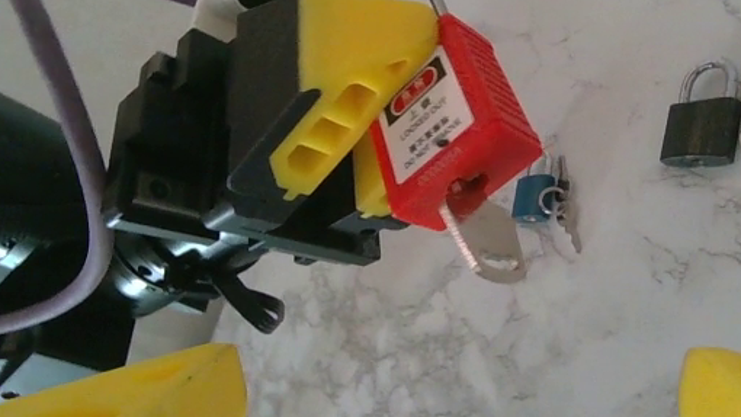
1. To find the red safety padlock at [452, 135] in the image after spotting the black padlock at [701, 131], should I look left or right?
left
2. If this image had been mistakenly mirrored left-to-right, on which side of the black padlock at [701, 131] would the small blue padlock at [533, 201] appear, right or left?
right
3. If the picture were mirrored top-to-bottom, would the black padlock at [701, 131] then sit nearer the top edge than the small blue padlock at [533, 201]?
no
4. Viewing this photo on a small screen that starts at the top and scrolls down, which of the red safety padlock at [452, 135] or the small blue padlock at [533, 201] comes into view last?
the small blue padlock
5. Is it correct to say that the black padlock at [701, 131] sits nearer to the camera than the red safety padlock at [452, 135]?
no
